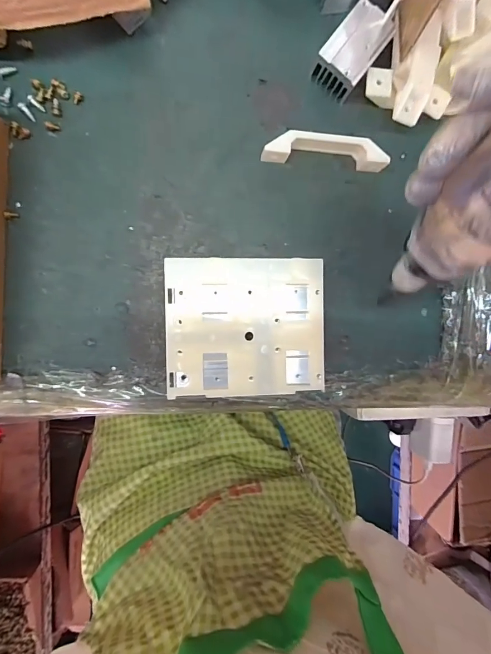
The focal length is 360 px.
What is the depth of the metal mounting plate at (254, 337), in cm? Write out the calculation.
Endpoints: (164, 328), (324, 329)
True size ~ 13.5 cm
Size in the image = sqrt((324 - 164)**2 + (329 - 328)**2) = 160 px
Distance = focal length * true size / size in the image = 360 * 13.5 / 160 = 30.4 cm
